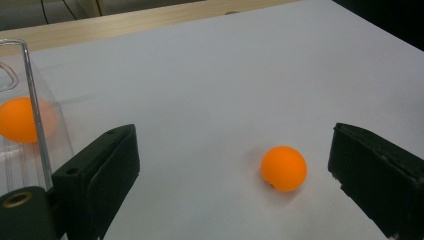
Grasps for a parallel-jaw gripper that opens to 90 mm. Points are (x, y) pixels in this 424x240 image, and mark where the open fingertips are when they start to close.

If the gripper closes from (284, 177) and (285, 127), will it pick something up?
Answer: No

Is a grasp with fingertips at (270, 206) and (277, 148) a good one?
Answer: Yes

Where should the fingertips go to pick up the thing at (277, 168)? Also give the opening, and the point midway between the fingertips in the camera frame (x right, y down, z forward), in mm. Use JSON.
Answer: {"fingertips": [[252, 154], [304, 199]], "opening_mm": 61, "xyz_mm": [61, 52, 204]}

